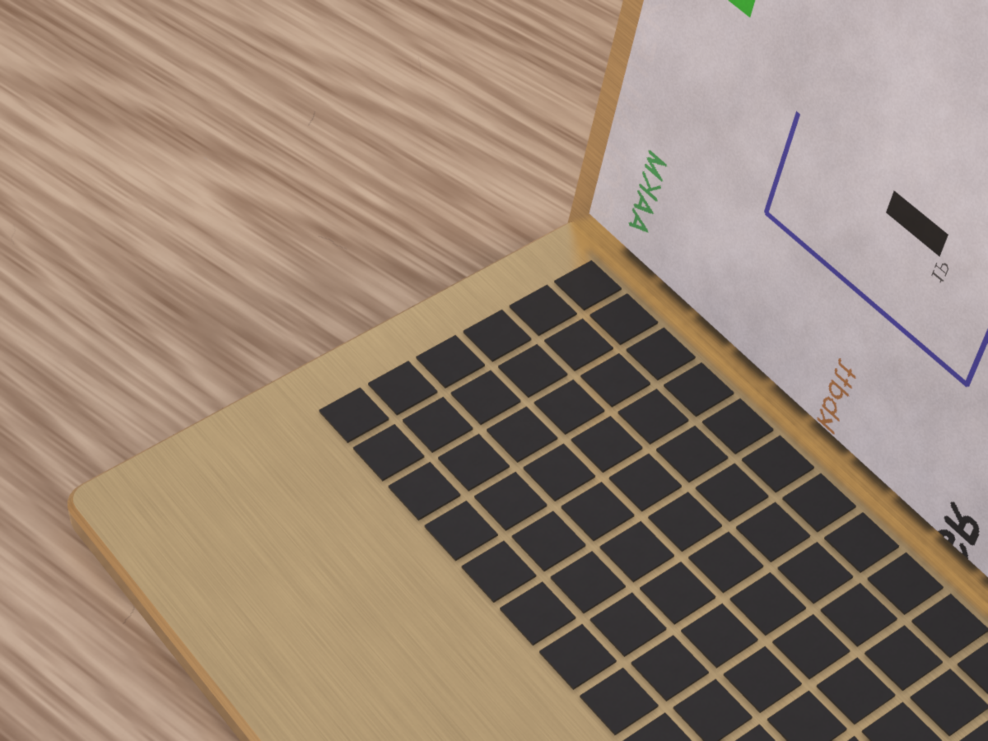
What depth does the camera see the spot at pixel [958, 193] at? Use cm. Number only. 62.8
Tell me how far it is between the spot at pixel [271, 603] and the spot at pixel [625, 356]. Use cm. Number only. 14.7
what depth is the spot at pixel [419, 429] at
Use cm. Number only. 71.0
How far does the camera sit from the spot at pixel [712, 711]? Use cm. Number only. 64.3
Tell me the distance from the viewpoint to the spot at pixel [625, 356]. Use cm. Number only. 73.3
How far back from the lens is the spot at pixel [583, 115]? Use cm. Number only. 82.6
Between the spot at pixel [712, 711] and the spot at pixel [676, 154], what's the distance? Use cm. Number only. 18.2
